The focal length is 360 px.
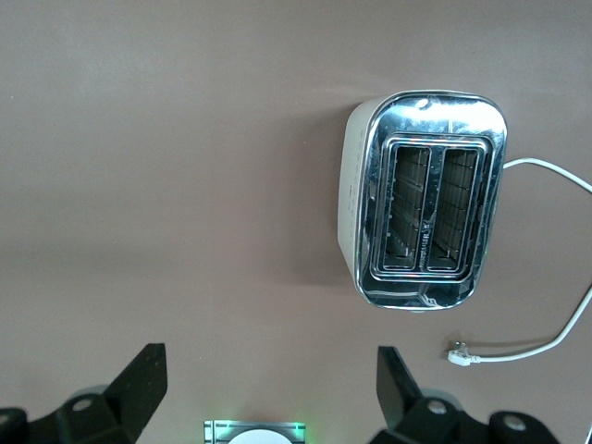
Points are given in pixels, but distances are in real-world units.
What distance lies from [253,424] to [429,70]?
69.8cm

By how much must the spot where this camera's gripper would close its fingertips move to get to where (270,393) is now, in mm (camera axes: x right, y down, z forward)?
(-42, 262, 510)

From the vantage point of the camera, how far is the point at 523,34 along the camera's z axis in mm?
511

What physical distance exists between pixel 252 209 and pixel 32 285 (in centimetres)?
39.6

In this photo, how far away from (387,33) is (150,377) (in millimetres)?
529

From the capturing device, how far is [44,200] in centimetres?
55.8

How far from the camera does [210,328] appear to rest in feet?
2.069

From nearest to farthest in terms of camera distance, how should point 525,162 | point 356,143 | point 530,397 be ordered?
point 356,143, point 525,162, point 530,397

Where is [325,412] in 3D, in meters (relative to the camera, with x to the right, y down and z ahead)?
(0.052, 0.366, 0.690)

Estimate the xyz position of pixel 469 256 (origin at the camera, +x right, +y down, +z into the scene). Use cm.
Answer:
(19.9, 3.8, 41.4)

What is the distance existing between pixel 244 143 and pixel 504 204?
1.412ft

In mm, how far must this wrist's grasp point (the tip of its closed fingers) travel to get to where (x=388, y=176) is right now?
267

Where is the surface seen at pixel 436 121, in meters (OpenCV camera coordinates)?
(0.141, -0.105, 0.366)

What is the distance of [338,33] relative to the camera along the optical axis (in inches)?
19.85

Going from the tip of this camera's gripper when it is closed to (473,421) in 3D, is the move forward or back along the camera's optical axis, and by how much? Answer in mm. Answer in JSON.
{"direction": "back", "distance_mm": 58}

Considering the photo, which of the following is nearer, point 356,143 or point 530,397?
point 356,143

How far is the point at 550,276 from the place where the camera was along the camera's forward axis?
0.620m

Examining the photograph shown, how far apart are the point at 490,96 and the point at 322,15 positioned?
0.909 ft

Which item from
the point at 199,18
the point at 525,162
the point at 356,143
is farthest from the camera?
the point at 525,162

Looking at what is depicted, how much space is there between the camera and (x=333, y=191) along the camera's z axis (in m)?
0.568

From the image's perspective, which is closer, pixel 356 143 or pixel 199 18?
pixel 356 143

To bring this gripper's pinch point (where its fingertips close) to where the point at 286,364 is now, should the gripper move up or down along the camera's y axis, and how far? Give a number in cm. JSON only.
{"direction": "down", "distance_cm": 20.0}

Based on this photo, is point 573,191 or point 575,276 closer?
point 573,191

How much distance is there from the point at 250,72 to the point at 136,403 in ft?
1.584

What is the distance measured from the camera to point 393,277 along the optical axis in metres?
0.418

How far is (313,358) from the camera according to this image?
0.654m

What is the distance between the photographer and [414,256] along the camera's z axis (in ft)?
1.359
